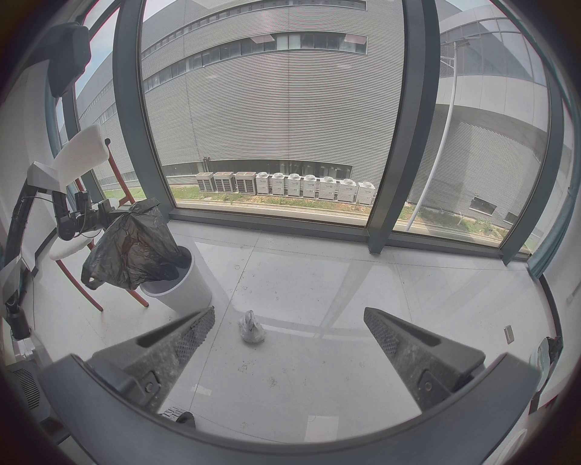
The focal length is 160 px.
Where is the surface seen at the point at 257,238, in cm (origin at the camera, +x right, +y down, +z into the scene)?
(-18.3, 3.0, 89.9)

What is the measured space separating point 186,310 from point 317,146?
865mm

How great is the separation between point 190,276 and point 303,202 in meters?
0.649

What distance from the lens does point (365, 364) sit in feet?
1.361

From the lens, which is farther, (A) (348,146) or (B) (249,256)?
(B) (249,256)

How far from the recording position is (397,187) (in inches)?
21.60

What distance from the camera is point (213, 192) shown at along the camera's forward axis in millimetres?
916

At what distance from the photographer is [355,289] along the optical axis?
2.135ft

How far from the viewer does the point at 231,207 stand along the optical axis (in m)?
0.972

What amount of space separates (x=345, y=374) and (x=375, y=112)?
987mm

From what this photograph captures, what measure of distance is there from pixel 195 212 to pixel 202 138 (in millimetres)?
519

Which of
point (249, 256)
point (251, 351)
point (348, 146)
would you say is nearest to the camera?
point (251, 351)

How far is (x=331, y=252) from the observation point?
0.817 meters

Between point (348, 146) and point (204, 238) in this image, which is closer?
point (348, 146)

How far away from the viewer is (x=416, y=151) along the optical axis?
0.433 meters

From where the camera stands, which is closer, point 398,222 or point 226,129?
point 226,129

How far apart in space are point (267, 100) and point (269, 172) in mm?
346

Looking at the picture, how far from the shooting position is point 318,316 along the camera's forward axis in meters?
0.566

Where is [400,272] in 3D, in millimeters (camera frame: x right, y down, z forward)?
(580, 204, 699)

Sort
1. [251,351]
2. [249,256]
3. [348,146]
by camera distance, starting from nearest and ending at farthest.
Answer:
[251,351]
[348,146]
[249,256]

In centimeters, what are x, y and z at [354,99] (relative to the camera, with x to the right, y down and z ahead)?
(26.2, -53.5, 48.3)

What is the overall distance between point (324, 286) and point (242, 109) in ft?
2.885

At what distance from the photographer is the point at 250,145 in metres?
0.696
